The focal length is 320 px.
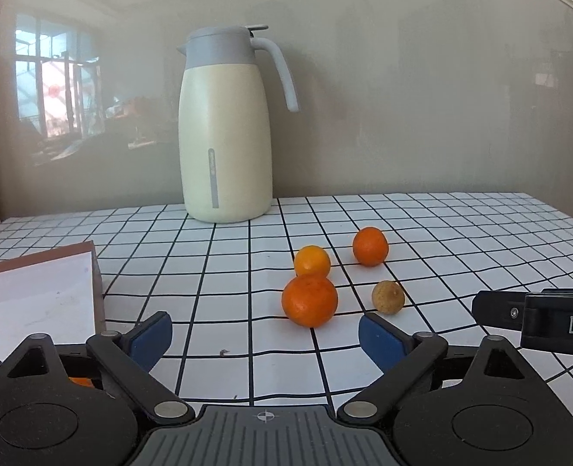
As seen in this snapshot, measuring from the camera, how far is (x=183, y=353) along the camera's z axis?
207mm

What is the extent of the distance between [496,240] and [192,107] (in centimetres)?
43.4

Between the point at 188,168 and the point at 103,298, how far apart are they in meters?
0.212

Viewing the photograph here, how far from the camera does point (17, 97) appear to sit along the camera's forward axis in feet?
1.413

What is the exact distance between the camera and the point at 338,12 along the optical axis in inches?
17.85

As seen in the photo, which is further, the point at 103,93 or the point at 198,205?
the point at 103,93

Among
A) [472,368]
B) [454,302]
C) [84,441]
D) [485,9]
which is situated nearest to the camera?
[84,441]

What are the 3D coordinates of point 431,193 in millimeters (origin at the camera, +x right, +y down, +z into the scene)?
(285, -77, 586)

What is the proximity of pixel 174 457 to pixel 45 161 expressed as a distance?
2.148ft

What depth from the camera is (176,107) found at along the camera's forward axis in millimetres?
490

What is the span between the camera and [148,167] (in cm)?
52.0

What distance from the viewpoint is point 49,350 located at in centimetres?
7.0

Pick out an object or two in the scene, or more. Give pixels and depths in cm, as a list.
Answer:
- brown box (7, 285): 22.7 cm
- small brown fruit (387, 296): 23.9 cm

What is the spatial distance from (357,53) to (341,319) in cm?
45.0

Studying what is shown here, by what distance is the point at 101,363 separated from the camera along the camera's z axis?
7.1 cm

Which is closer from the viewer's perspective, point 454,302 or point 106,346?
point 106,346

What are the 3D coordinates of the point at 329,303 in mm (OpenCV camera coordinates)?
(31, 50, 225)

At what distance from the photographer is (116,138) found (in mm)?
495
